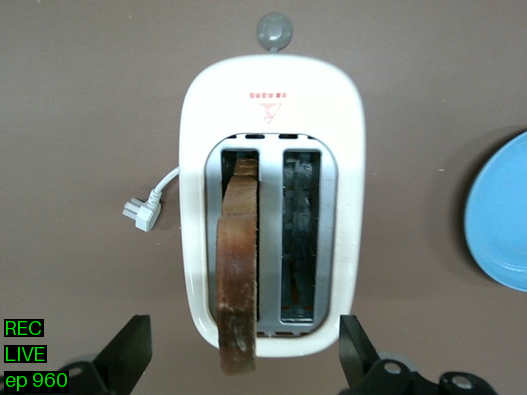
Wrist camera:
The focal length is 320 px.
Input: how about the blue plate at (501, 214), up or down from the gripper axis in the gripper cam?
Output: Up.
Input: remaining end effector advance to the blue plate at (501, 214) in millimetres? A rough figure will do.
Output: 211 mm.
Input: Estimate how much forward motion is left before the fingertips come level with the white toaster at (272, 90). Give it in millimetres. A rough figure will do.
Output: 47 mm.
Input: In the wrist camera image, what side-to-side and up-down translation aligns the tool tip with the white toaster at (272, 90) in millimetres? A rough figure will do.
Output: Right: 14 mm, up: 128 mm.
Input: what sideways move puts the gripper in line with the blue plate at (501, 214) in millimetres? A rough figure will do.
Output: Right: 287 mm.
